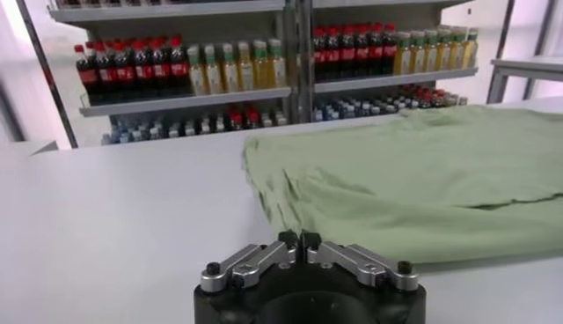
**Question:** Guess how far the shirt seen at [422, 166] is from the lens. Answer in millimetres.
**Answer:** 368 mm

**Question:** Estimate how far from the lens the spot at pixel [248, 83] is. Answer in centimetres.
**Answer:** 130.2 cm

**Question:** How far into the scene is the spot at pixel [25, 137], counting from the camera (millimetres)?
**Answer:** 1819 mm

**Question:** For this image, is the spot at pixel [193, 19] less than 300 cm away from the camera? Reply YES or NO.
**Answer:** YES

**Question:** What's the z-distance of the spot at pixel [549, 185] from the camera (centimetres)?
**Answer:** 31.0 cm

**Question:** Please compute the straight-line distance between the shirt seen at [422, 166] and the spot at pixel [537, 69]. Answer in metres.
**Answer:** 1.205 m

